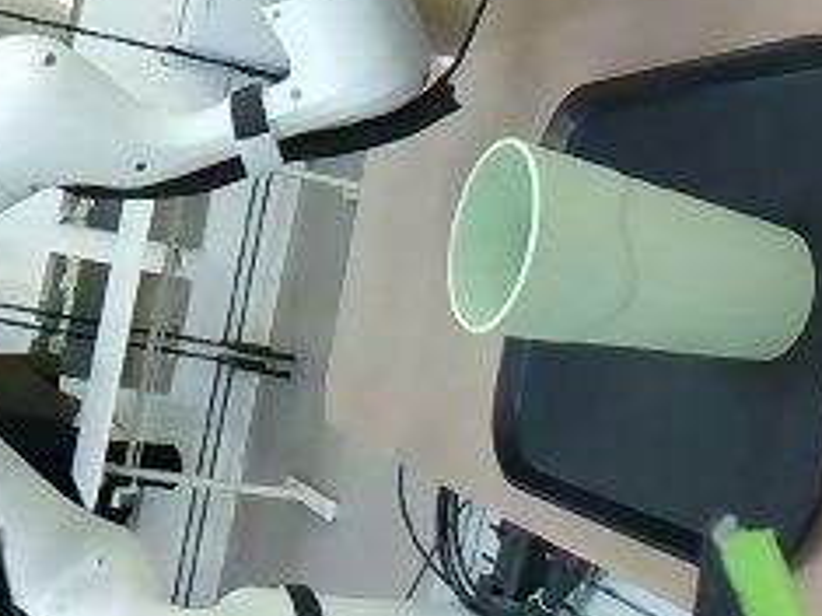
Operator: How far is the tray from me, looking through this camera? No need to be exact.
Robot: 664 millimetres
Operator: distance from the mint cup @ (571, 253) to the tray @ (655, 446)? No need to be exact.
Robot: 210 millimetres
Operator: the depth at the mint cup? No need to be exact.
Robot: 510 millimetres
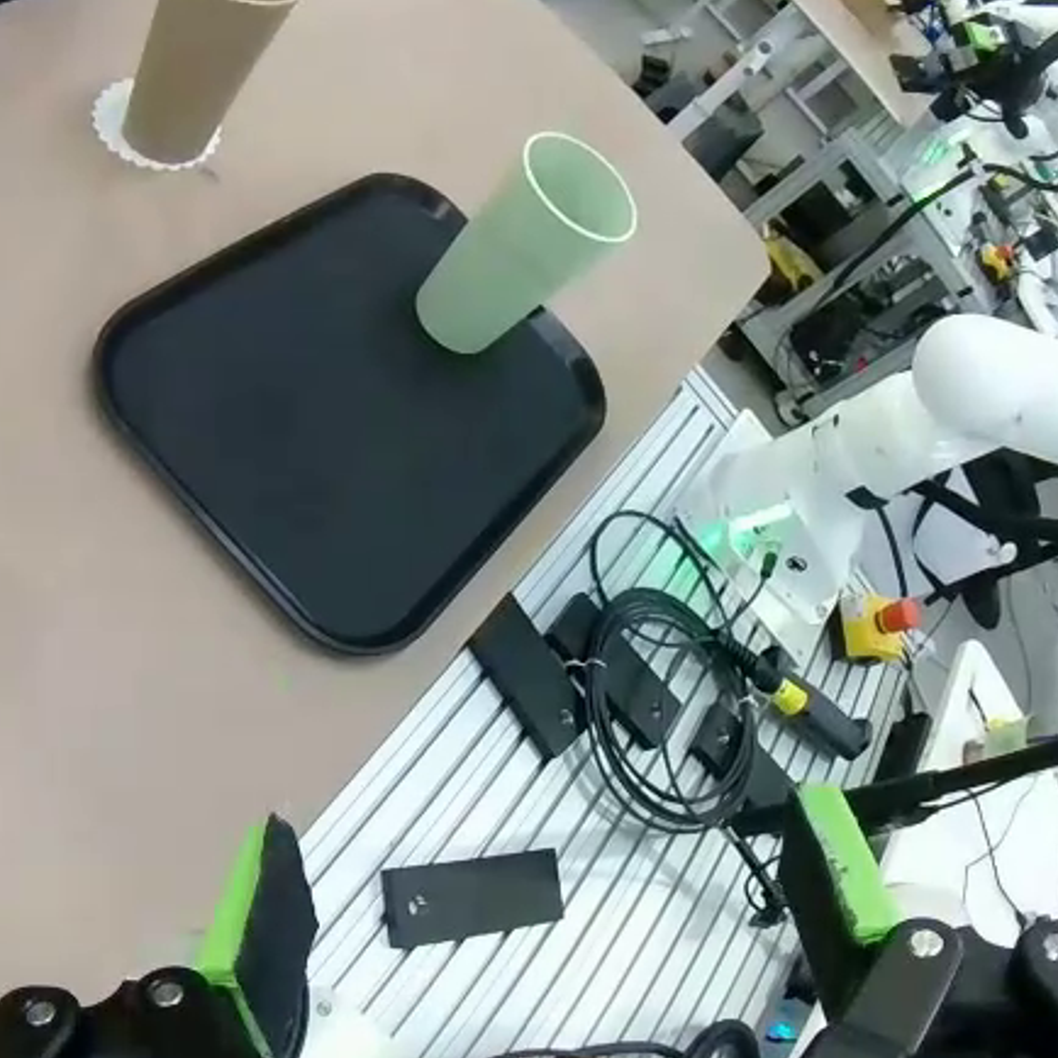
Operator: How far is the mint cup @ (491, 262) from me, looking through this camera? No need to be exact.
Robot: 550 millimetres
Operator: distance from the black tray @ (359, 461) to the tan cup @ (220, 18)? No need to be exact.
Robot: 290 millimetres
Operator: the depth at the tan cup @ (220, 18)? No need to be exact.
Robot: 431 millimetres
